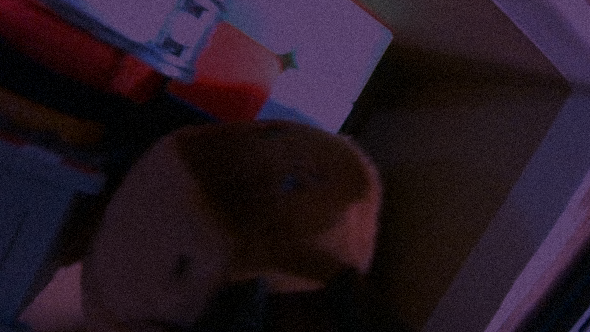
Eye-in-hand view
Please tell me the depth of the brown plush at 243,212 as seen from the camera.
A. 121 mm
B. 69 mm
B
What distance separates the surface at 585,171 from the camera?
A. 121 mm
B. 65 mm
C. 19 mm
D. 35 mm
B
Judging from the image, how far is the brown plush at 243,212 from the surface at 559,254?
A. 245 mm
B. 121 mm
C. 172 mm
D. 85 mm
A
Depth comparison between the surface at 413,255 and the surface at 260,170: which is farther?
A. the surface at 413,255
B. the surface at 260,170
A
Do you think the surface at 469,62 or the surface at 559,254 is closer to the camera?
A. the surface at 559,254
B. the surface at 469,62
B
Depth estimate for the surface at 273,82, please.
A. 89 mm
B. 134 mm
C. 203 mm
A
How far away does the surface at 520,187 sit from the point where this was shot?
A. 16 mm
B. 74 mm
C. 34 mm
B
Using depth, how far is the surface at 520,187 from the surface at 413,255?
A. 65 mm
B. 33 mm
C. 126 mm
B
